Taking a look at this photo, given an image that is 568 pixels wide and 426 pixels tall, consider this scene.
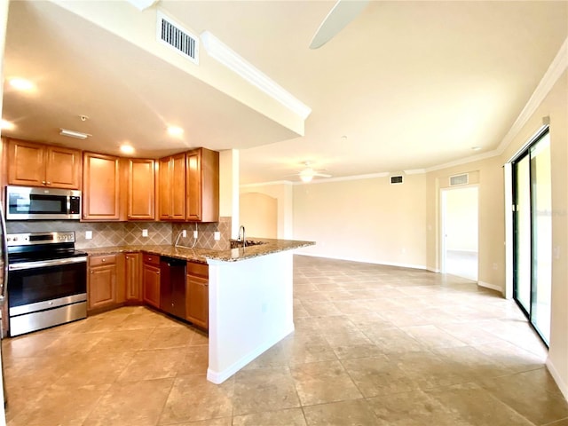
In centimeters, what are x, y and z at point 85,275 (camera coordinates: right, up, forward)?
(-264, -83, 336)

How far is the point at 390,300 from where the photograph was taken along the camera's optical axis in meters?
4.16

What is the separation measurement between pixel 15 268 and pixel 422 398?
4209 mm

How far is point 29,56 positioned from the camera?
1533 millimetres

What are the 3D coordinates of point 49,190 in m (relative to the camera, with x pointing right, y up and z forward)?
(-3.06, 0.30, 3.29)

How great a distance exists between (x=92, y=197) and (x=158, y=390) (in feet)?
9.68

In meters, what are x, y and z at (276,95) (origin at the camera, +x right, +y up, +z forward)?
(-0.07, 1.14, 2.45)

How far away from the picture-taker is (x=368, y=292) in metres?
4.59

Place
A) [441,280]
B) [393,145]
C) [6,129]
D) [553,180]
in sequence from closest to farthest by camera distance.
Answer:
[553,180]
[6,129]
[393,145]
[441,280]

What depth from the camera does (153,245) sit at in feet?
13.8

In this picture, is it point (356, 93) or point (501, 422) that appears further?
point (356, 93)

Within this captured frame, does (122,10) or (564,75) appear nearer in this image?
(122,10)

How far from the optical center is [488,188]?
4.83m

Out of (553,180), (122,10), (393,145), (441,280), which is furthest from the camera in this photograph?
(441,280)

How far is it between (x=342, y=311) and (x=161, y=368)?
239cm

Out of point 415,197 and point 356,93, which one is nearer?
point 356,93

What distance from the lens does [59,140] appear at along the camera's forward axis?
3.15 m

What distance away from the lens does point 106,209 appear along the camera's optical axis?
381 centimetres

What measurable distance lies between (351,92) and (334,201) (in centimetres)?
575

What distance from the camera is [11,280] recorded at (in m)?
2.80

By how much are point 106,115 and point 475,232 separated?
11.2m

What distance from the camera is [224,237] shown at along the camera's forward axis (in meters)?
3.72

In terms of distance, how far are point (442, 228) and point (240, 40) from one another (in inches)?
236
